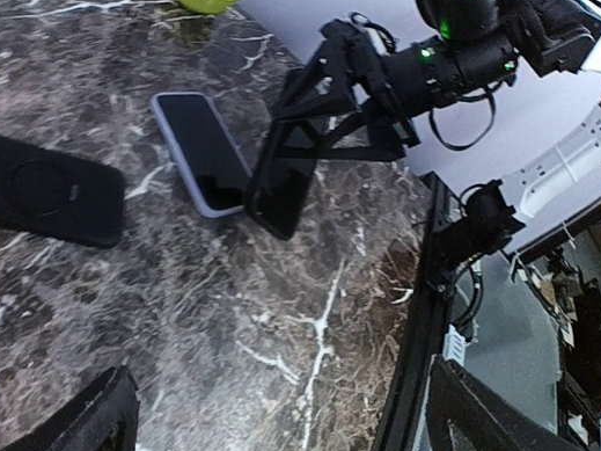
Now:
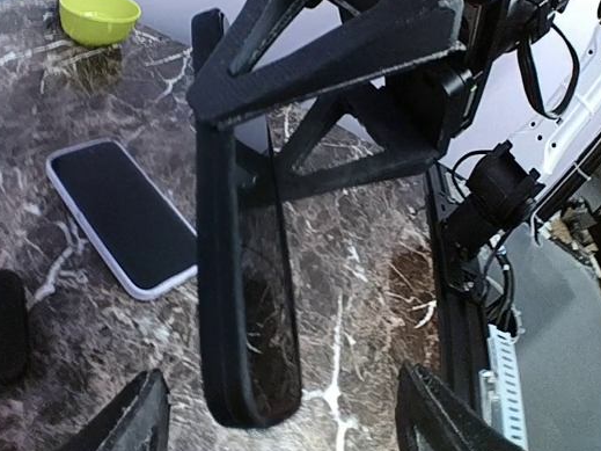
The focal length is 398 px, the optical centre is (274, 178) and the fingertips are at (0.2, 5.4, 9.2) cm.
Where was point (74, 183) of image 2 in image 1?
[173, 120]
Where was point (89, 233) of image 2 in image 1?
[177, 159]
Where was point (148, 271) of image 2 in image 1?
[216, 199]
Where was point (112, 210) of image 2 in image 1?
[197, 147]
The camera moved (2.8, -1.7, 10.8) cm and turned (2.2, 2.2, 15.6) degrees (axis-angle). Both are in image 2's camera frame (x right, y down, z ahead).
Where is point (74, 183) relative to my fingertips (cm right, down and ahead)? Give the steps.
Same point in image 1: (173, 120)
Lens distortion: too large to triangulate
Depth ≈ 29.1 cm
Right of the camera ≈ -16.0 cm
Down from the camera ≈ 0.4 cm
From the fingertips = (right, down, depth) - fingertips = (-16.0, 0.4, 29.1) - (0.2, 5.4, 9.2) = (-16.2, -5.0, 19.9) cm
Is that point where the fingertips would close? no
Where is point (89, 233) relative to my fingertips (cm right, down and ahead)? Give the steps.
Same point in image 1: (177, 159)
Lens distortion: too large to triangulate
Depth ≈ 26.9 cm
Right of the camera ≈ -13.5 cm
Down from the camera ≈ 4.0 cm
From the fingertips = (right, down, depth) - fingertips = (-13.5, 4.0, 26.9) - (0.2, 5.4, 9.2) = (-13.7, -1.4, 17.7) cm
Is that point where the fingertips would close? no
